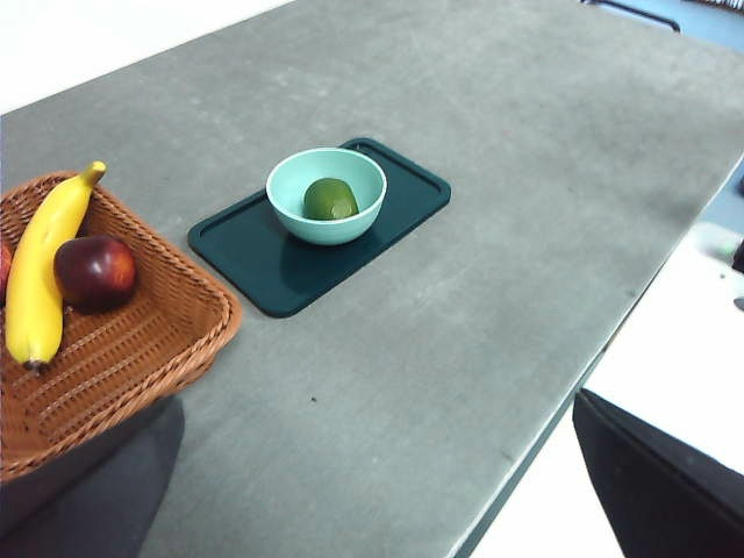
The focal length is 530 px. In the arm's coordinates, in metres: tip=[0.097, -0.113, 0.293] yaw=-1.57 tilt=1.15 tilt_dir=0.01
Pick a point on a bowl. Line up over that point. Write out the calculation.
Bowl: at (334, 233)
Spot straight below the gripper: below the picture
Offset right in the picture ~ -0.052 m
Offset up in the picture ~ 0.334 m
Picture right, in the arm's axes = (cos(yaw), sin(yaw)) = (cos(-1.57), sin(-1.57)) = (0.001, -1.000)
Picture up, in the arm's axes = (-sin(yaw), cos(yaw)) = (1.000, 0.001)
Move = offset right * picture right + offset up * picture up = -0.052 * (0.001, -1.000) + 0.334 * (1.000, 0.001) = (0.334, 0.052) m
New position = tip + move = (0.097, -0.113) + (0.334, 0.052) = (0.431, -0.061) m
Length of the move = sqrt(0.334**2 + 0.052**2) = 0.338 m
Already lined up (within 0.02 m)? 0.338 >= 0.02, so no
